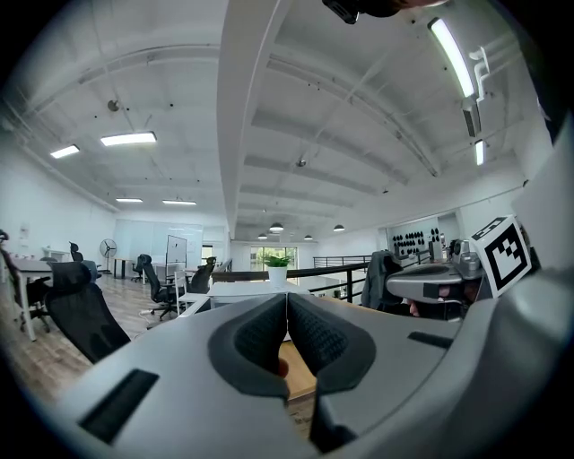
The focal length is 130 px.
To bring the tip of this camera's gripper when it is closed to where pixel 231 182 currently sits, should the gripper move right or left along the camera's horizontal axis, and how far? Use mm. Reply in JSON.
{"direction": "left", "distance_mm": 823}

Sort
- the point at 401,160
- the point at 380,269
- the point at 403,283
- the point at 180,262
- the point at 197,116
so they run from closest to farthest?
the point at 403,283, the point at 380,269, the point at 197,116, the point at 401,160, the point at 180,262

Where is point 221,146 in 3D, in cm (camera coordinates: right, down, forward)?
(-65.3, -81.1, 115.3)

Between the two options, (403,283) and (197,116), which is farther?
(197,116)

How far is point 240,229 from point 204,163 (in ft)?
13.805

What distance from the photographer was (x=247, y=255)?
692.8 cm

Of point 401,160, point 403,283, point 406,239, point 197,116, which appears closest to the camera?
point 403,283

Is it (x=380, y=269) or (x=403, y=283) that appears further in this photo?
(x=380, y=269)

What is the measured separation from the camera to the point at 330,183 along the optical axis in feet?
16.545

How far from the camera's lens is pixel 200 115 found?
204.0cm

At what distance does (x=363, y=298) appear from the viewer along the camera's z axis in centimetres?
151.1

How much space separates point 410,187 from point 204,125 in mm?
7699

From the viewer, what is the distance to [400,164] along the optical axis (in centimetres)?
354.8

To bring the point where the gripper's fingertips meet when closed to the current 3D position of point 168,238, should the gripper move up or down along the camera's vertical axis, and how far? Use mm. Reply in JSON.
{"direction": "down", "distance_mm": 300}

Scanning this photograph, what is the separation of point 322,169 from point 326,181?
0.497 meters

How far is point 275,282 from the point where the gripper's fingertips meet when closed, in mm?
642

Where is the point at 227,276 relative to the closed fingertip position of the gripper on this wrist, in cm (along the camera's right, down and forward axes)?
(-54.9, 38.7, 102.7)

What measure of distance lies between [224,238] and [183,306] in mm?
4260

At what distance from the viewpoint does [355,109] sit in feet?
6.698

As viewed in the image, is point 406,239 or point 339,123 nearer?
point 339,123

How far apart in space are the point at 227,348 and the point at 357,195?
718.5 cm

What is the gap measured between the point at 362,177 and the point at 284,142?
3.418 metres

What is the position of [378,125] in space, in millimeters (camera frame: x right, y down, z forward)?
(2076, -2341, 2322)

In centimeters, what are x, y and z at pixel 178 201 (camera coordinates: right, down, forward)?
(-402.6, -99.7, 419.4)

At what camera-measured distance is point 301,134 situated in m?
2.651

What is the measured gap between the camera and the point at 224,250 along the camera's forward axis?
5.936 meters

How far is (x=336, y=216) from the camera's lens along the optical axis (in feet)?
24.969
